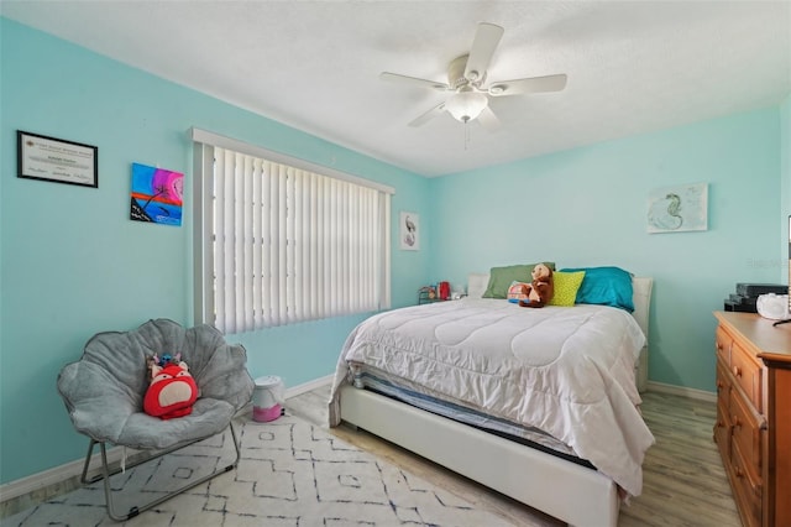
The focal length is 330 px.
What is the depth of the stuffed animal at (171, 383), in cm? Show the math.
Edge pixels: (165, 355), (165, 420)
Physical size ≈ 35.1 cm
Size in pixels = 420 - 355 = 65 px
Distance = focal length * physical size / size in pixels = 330 * 35.1 / 65 = 178.2 cm
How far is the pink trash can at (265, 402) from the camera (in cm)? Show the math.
Edge pixels: (267, 376), (267, 422)
Physical size ≈ 34.1 cm
Size in pixels = 422 - 376 = 46 px
Distance = focal length * physical size / size in pixels = 330 * 34.1 / 46 = 244.6 cm
